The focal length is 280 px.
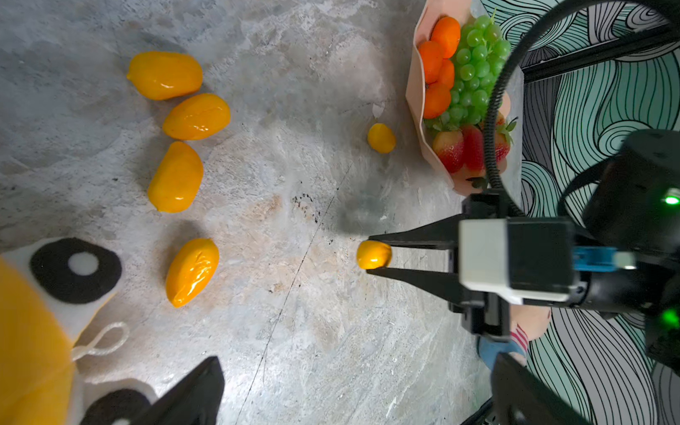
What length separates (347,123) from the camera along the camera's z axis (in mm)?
281

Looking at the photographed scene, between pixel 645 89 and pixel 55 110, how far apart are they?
0.95 meters

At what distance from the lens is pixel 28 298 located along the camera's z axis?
0.356 ft

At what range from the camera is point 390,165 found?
32.7 cm

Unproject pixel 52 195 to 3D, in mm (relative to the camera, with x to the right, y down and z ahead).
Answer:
(-141, -8, 149)

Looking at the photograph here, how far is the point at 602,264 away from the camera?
0.12 metres

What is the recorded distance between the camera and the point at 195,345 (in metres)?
0.19

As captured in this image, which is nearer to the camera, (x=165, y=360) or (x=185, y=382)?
(x=185, y=382)

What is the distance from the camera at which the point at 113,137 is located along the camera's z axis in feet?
0.54

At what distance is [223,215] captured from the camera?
0.20 metres

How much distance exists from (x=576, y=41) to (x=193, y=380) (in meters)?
0.93

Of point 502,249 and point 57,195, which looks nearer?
point 502,249

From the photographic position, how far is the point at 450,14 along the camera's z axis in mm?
339

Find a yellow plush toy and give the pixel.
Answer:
(6,339)

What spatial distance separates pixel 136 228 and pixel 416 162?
0.984 feet

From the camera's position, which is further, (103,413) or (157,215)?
(157,215)

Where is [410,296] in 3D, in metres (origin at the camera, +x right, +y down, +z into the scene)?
(0.089, 0.099, 0.352)

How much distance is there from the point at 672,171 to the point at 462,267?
138 mm
